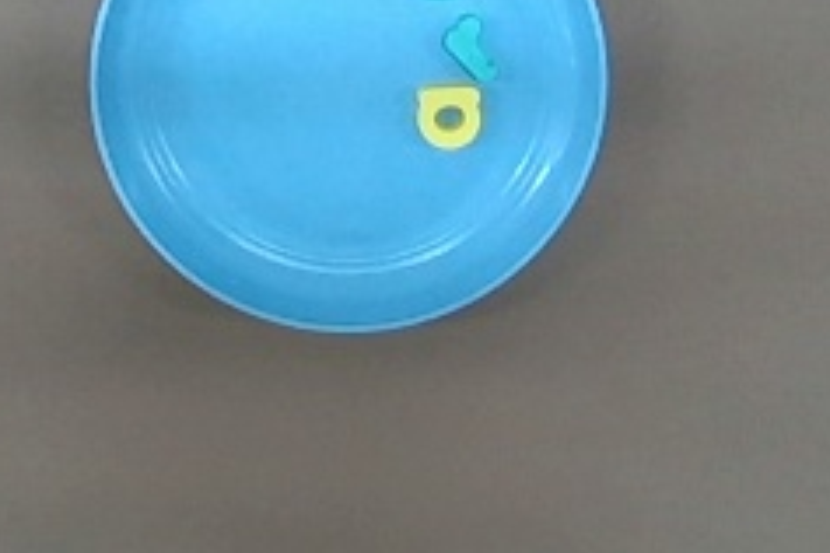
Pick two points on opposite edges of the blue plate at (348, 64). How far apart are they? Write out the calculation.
Actual span ≈ 19.6 cm
Opposite edges: (92, 80), (604, 80)
Span in the image = 604 − 92 = 512 px
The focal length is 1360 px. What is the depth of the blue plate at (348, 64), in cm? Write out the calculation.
Distance = focal length × actual span / span in the image = 1360 × 19.6 / 512 = 52.1 cm
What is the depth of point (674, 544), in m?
0.594
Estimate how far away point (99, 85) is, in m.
0.522
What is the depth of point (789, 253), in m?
0.558
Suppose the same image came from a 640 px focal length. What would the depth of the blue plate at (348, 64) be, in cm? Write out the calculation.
Distance = focal length × actual span / span in the image = 640 × 19.6 / 512 = 24.5 cm
